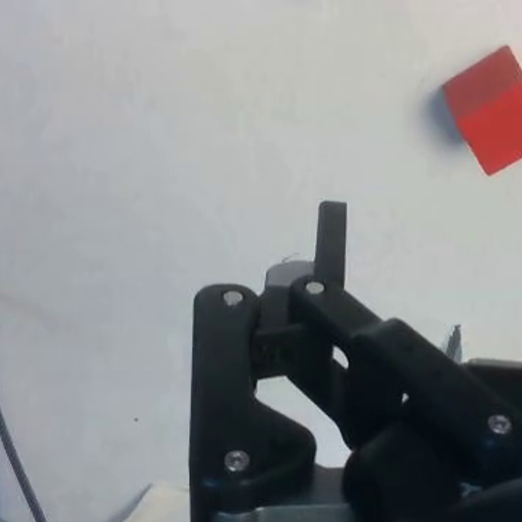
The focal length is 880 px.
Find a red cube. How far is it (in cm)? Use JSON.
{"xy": [499, 109], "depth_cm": 54.2}
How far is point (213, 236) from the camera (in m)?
0.64
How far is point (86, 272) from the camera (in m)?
0.65
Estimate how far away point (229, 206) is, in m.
0.62
